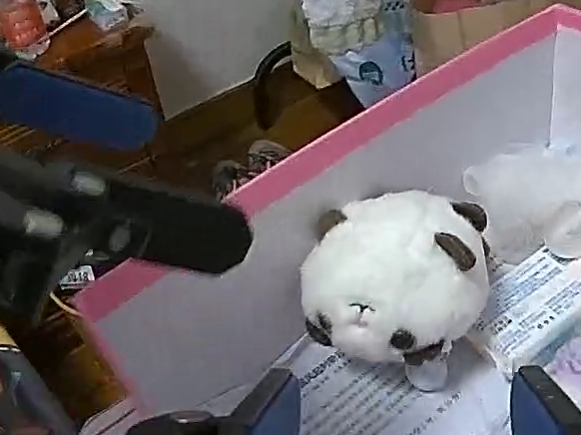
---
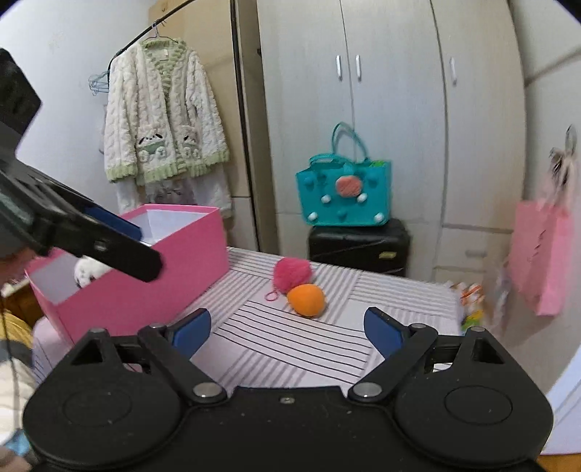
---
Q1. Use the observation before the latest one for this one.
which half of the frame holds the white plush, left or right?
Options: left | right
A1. right

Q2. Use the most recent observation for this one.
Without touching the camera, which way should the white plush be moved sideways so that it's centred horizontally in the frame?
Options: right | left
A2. right

